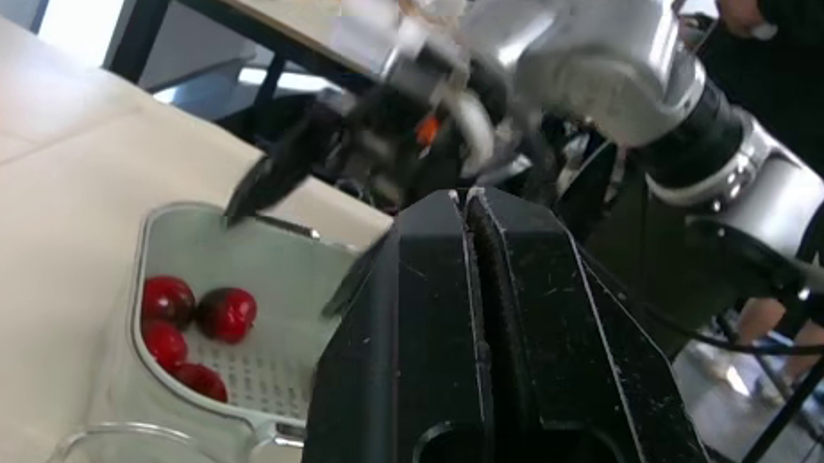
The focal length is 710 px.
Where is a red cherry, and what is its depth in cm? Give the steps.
Location: (167, 342)
Opposite edges: (150, 322), (181, 364)
Span in the image = √((181 - 150)² + (364 - 322)²) = 52 px
True span ≈ 2.4 cm
Depth = focal length · true span / span in the image = 710 · 2.4 / 52 = 32.8 cm
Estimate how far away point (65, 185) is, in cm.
47.2
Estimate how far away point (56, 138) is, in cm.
52.7
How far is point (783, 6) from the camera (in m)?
0.962
